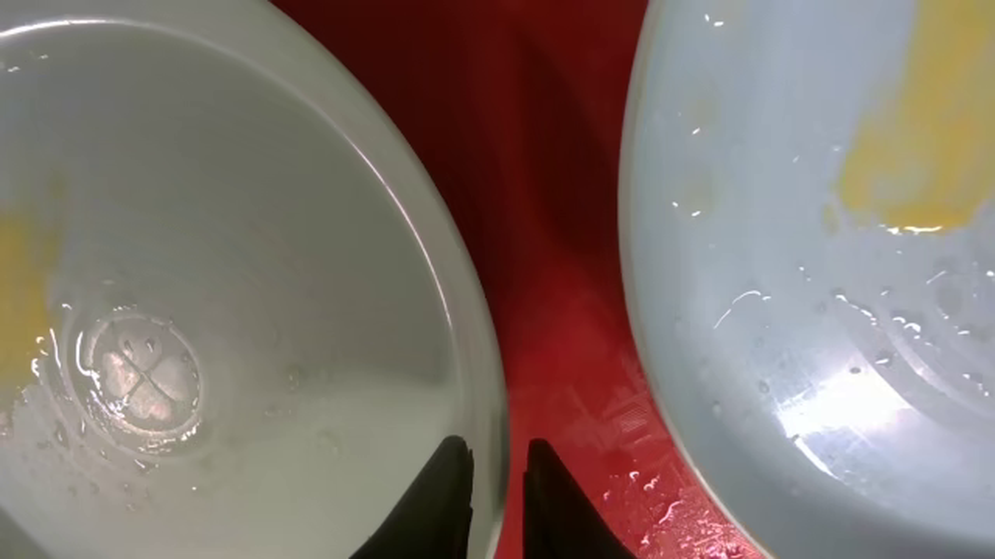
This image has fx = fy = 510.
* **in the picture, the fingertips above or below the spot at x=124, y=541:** Above.
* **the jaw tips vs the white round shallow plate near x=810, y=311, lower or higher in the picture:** Lower.
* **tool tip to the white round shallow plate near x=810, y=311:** 67 mm.
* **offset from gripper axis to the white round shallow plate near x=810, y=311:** Right by 60 mm and up by 26 mm.
